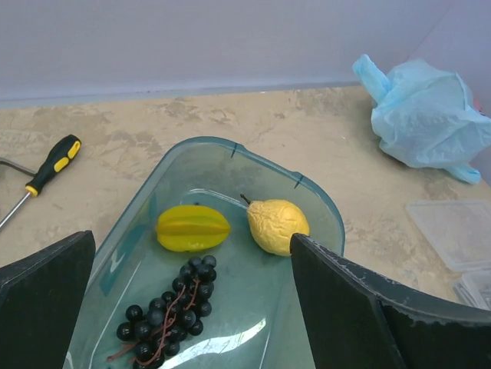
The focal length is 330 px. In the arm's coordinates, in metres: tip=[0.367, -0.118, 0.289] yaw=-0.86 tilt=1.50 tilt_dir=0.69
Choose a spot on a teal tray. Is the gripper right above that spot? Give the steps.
Teal tray: at (209, 171)
Spot straight below the gripper: (149, 349)
Gap right in the picture: about 0.060 m
Gap up in the picture: about 0.232 m
Picture right, in the arm's axes = (cos(yaw), sin(yaw)) = (cos(-0.86), sin(-0.86)) = (0.652, -0.758)
Picture up, in the arm's axes = (-sin(yaw), cos(yaw)) = (0.758, 0.652)
Move = gap right * picture right + gap up * picture up = 0.060 * (0.652, -0.758) + 0.232 * (0.758, 0.652) = (0.215, 0.106) m
New position = tip + move = (0.367, -0.118) + (0.215, 0.106) = (0.582, -0.012) m
Length of the move = sqrt(0.215^2 + 0.106^2) = 0.240 m
Lined up (within 0.02 m)? 0.240 >= 0.02, so no
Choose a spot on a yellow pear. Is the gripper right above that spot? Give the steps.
Yellow pear: at (276, 218)
Spot straight below the gripper: (149, 349)
Gap right in the picture: about 0.143 m
Gap up in the picture: about 0.153 m
Picture right, in the arm's axes = (cos(yaw), sin(yaw)) = (cos(-0.86), sin(-0.86)) = (0.652, -0.758)
Picture up, in the arm's axes = (-sin(yaw), cos(yaw)) = (0.758, 0.652)
Move = gap right * picture right + gap up * picture up = 0.143 * (0.652, -0.758) + 0.153 * (0.758, 0.652) = (0.209, -0.009) m
New position = tip + move = (0.367, -0.118) + (0.209, -0.009) = (0.576, -0.127) m
Length of the move = sqrt(0.209^2 + (-0.009)^2) = 0.209 m
Lined up (within 0.02 m)? 0.209 >= 0.02, so no
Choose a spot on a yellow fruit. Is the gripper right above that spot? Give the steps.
Yellow fruit: at (192, 227)
Spot straight below the gripper: (149, 349)
Gap right in the picture: about 0.039 m
Gap up in the picture: about 0.139 m
Picture right, in the arm's axes = (cos(yaw), sin(yaw)) = (cos(-0.86), sin(-0.86)) = (0.652, -0.758)
Picture up, in the arm's axes = (-sin(yaw), cos(yaw)) = (0.758, 0.652)
Move = gap right * picture right + gap up * picture up = 0.039 * (0.652, -0.758) + 0.139 * (0.758, 0.652) = (0.131, 0.061) m
New position = tip + move = (0.367, -0.118) + (0.131, 0.061) = (0.498, -0.057) m
Length of the move = sqrt(0.131^2 + 0.061^2) = 0.145 m
Lined up (within 0.02 m)? 0.145 >= 0.02, so no
